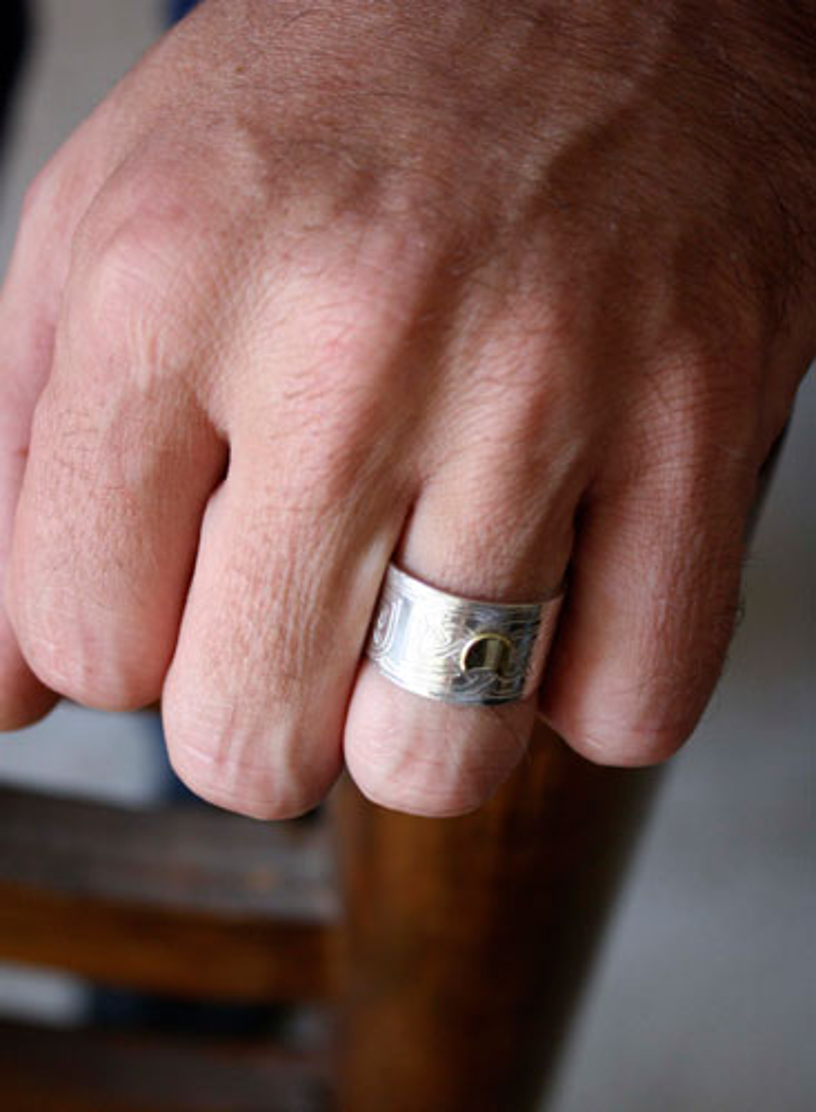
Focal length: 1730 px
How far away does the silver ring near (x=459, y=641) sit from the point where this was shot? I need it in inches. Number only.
8.1
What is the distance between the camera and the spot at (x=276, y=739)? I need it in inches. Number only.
8.4
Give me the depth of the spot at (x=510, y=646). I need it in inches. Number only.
8.2
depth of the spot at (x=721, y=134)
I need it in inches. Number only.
8.1
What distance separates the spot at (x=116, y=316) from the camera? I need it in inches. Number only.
7.9
